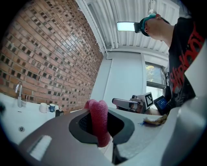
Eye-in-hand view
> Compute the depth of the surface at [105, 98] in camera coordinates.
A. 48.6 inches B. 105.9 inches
A. 48.6 inches
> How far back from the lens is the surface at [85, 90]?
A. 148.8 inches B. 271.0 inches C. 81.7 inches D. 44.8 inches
D. 44.8 inches
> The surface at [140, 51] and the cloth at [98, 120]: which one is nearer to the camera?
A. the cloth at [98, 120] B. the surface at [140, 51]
A. the cloth at [98, 120]
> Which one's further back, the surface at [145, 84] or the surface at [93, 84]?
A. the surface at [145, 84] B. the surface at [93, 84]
B. the surface at [93, 84]
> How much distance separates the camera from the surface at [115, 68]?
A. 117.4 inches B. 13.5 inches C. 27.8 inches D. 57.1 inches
D. 57.1 inches
